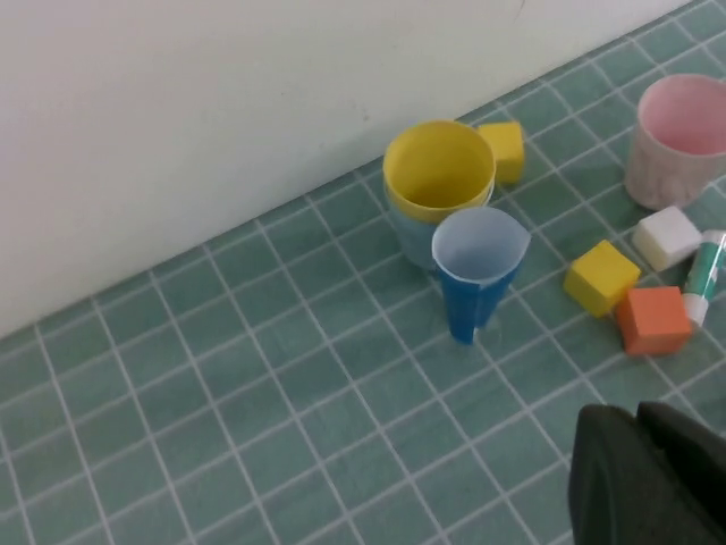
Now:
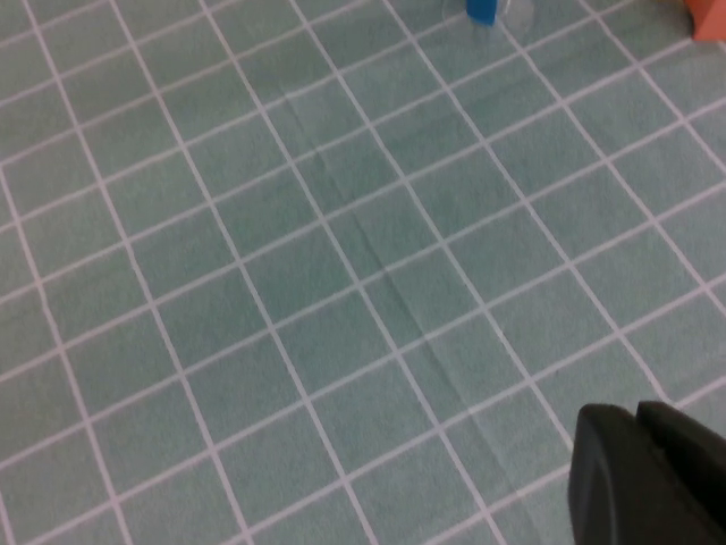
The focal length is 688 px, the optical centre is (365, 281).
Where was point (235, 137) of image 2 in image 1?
[276, 442]
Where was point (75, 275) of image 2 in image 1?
out of view
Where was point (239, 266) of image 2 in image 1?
out of view
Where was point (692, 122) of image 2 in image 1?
hidden
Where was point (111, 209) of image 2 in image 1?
[181, 510]
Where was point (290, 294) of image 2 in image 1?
out of view
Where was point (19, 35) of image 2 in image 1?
[103, 352]
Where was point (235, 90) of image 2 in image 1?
[275, 399]
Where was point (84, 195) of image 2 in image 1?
[159, 496]
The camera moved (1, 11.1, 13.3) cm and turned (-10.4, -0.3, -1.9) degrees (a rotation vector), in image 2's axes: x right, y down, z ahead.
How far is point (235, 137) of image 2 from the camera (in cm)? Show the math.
Match in image 1: (276, 442)
Lens distortion: small
Without the rotation = (276, 442) rotated by (10.4, 0.3, 1.9) degrees = (279, 311)
Shift in y = 311 − 137 = 174 px
Pixels from centre = 311 − 281 = 30 px
Depth = (focal length × move down − pixels from centre × move ahead) / shift = (688 × 11.1 − 30 × 13.3) / 174 = (7636.8 − 399) / 174 = 7237.8 / 174 = 41.6 cm
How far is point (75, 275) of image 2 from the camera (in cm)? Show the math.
Match in image 1: out of view, so can't triangulate
Estimated depth ≈ 38.4 cm
